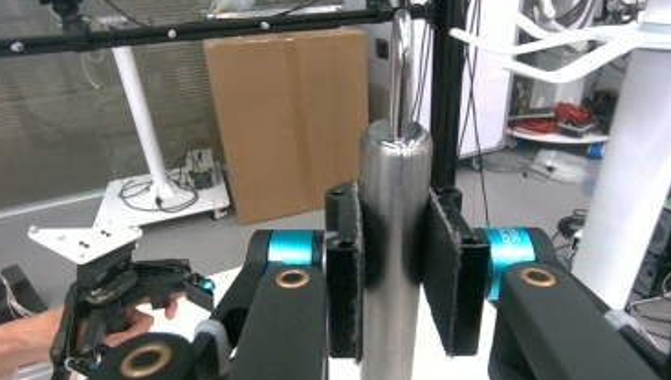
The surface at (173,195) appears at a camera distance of 2.31 m.
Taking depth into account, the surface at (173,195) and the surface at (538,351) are 2.45 m apart.
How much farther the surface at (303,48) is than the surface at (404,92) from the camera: 1.76 m.
